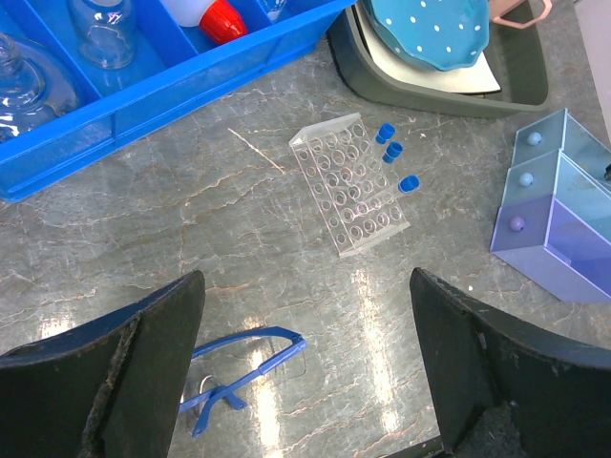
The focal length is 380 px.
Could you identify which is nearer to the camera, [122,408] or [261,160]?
[122,408]

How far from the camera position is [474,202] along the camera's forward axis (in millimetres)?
500

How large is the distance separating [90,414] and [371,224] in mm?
322

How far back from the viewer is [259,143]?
14.65 inches

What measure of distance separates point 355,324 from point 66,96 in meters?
0.310

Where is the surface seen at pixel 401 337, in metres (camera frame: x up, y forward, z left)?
(-0.115, 0.403, -0.098)

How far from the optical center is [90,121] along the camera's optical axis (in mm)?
228

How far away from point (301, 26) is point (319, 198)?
0.160 m

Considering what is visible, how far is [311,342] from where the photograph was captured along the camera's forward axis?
0.355m

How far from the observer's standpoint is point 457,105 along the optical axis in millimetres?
457

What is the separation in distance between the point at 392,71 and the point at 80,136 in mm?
332

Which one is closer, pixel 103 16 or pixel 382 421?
pixel 103 16

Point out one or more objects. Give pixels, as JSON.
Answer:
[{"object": "clear test-tube rack", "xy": [352, 181]}, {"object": "blue safety glasses", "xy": [278, 359]}]

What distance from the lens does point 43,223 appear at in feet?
0.909

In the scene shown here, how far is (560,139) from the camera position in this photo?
49.6 centimetres

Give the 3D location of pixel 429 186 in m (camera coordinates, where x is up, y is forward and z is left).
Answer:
(0.055, 0.468, -0.148)

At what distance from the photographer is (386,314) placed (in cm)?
40.0

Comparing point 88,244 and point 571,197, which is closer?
point 88,244
